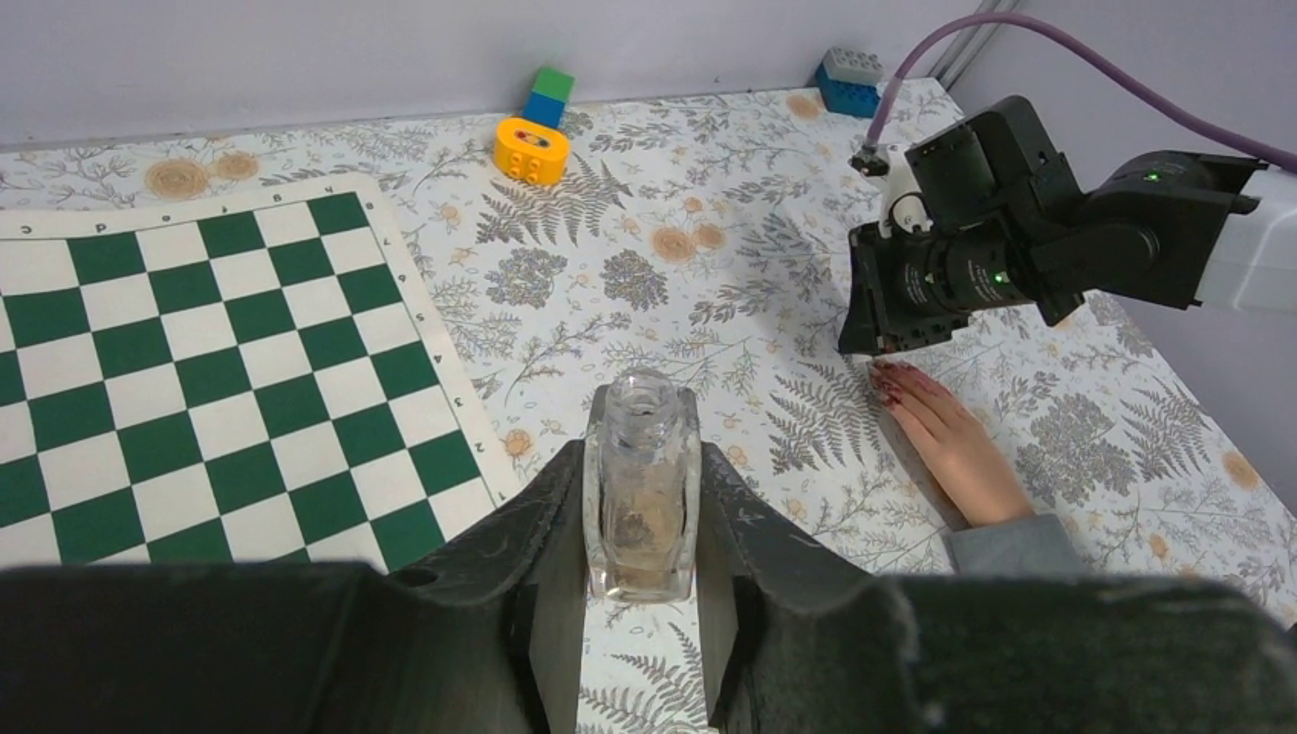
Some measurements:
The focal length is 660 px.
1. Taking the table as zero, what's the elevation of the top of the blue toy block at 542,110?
It reaches 3.2 centimetres.
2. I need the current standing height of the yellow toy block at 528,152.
I'd say 3.3 centimetres.
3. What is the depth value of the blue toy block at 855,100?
About 75.7 centimetres from the camera.
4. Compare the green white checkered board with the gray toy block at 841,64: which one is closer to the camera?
That would be the green white checkered board.
